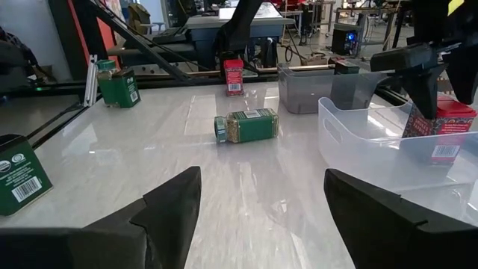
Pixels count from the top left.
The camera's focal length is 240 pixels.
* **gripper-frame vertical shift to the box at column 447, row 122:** down by 3.6 centimeters
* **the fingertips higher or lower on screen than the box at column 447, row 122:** lower
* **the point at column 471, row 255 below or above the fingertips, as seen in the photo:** below
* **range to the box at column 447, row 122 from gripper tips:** 32.1 centimeters
